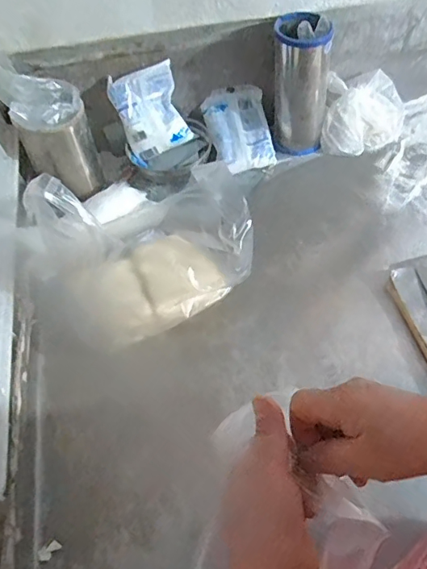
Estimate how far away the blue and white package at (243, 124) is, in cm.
83.9
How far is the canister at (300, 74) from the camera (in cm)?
80.2
